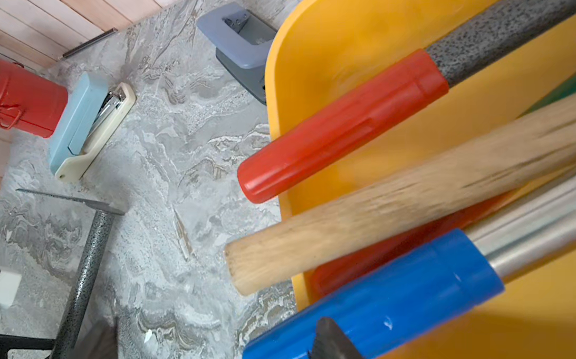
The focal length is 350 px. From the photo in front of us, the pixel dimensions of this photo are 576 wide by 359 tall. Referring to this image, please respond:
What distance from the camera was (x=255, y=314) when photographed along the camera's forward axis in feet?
0.955

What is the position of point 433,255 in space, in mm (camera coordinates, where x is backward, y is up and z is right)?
(-158, -27, 54)

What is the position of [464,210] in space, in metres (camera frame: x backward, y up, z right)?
(-0.170, -0.011, 0.071)

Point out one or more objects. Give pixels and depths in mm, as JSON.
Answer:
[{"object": "storage box", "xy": [359, 8], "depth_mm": 247}]

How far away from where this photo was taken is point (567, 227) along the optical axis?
0.150 m

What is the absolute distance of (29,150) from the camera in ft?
1.909

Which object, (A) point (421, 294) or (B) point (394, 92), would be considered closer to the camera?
(A) point (421, 294)

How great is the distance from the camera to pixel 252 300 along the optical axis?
0.295 meters

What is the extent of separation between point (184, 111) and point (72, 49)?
0.389 m

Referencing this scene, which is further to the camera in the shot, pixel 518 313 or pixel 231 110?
pixel 231 110

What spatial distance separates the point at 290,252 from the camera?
168 mm

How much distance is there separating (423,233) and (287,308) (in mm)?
140

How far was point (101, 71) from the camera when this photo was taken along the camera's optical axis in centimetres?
50.3

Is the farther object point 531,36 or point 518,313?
point 518,313

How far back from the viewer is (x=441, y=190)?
163mm

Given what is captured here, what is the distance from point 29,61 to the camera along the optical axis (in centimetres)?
63.0

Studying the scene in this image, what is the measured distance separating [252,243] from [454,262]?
0.081m

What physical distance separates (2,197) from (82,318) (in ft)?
1.277
